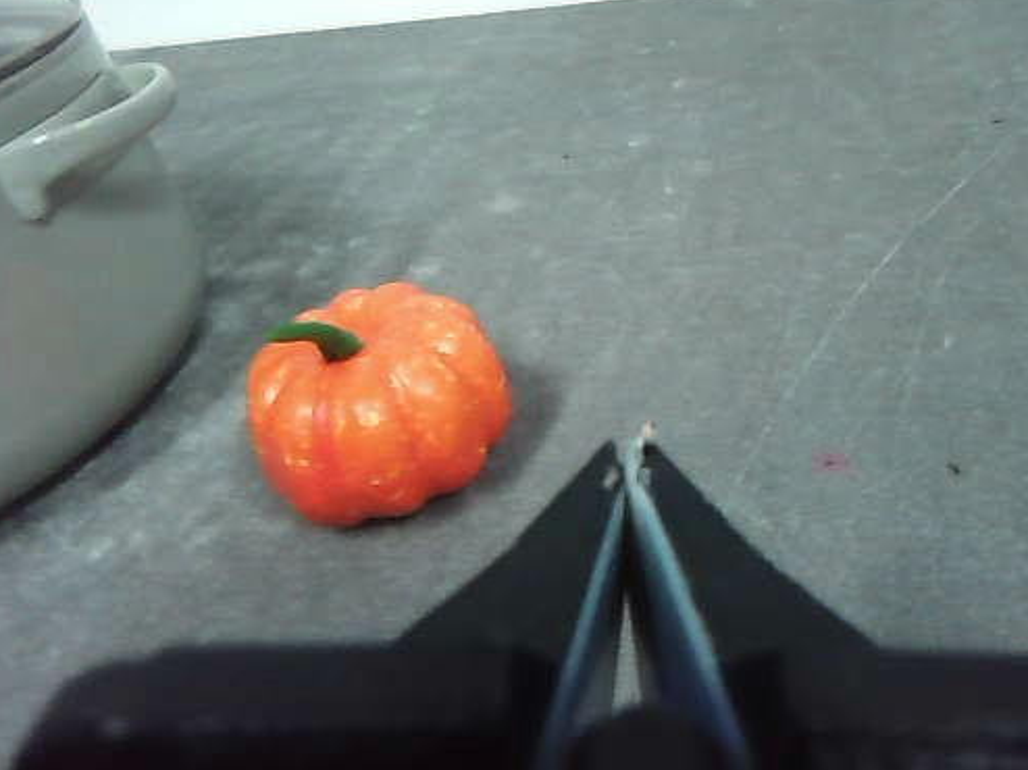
Estimate the distance between the camera and the pot. (in centimeters) Roughly is fine. Just the number.
31
For a two-finger grasp, how wide is the pumpkin? (in centimeters) Roughly is fine. Just the number.
8
Depth to the pumpkin, please. (in centimeters) Roughly is fine. Just the number.
28
